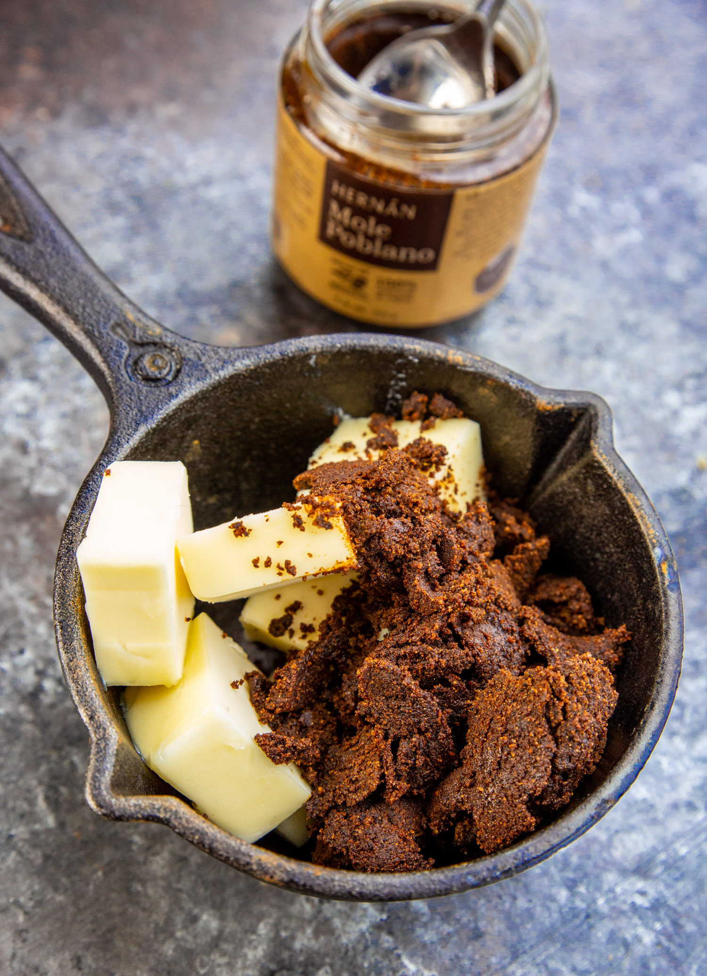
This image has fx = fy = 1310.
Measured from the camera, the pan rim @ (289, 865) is 24 cm away.
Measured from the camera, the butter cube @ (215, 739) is 25 cm away.
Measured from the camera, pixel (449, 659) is 25 cm away.
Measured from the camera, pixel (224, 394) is 29 cm away.
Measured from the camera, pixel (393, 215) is 32 cm away.
